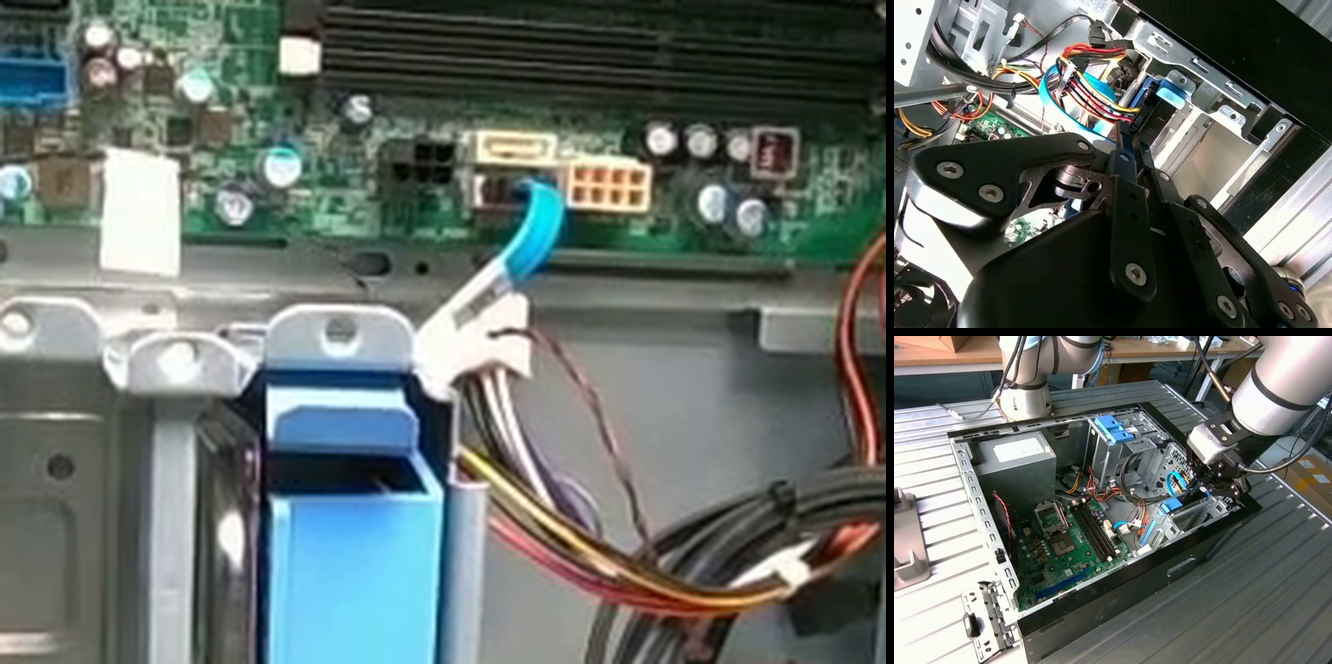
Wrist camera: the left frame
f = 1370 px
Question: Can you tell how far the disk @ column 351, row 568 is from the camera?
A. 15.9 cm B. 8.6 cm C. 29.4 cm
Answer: A.

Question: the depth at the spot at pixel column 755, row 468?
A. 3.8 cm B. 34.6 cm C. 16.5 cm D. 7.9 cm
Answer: B.

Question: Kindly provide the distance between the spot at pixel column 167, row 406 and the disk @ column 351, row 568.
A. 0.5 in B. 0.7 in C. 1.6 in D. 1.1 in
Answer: D.

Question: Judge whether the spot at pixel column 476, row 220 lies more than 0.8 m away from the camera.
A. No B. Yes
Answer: A.

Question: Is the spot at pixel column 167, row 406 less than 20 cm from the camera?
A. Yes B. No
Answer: A.

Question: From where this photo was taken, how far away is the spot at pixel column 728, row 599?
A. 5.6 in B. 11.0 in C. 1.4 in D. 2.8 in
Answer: B.

